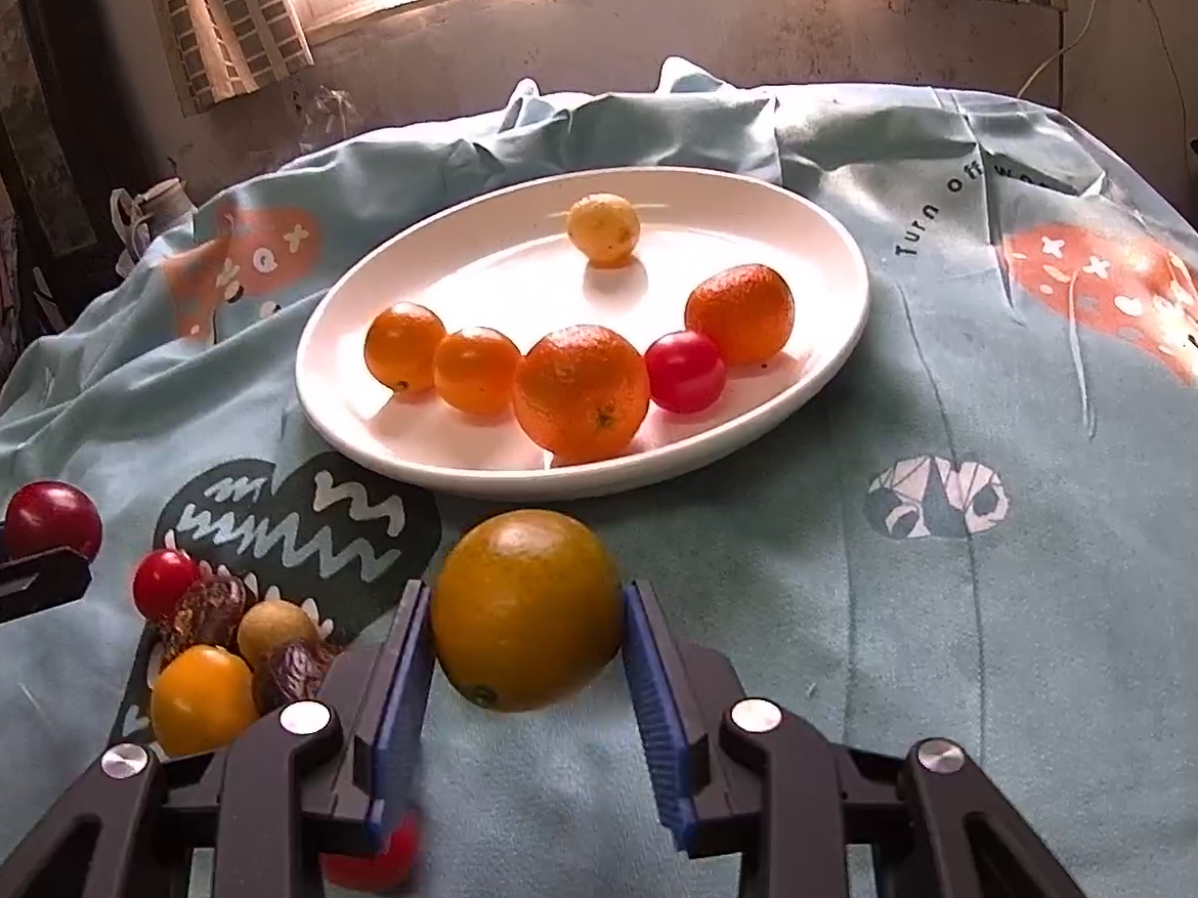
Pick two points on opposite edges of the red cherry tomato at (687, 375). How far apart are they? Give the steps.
True span ≈ 2.8 cm
Opposite edges: (680, 332), (694, 413)
Span in the image = √((694 - 680)² + (413 - 332)²) = 82 px
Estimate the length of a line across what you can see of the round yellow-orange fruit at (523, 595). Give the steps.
True span ≈ 3.7 cm
Opposite edges: (503, 514), (550, 703)
Span in the image = √((550 - 503)² + (703 - 514)²) = 195 px
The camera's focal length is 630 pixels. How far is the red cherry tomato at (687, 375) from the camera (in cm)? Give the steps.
Distance = focal length · true span / span in the image = 630 · 2.8 / 82 = 21.5 cm
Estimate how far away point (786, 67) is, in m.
0.843
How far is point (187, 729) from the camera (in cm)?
14.7
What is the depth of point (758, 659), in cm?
15.3
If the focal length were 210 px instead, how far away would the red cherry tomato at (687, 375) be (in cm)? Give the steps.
Distance = focal length · true span / span in the image = 210 · 2.8 / 82 = 7.2 cm
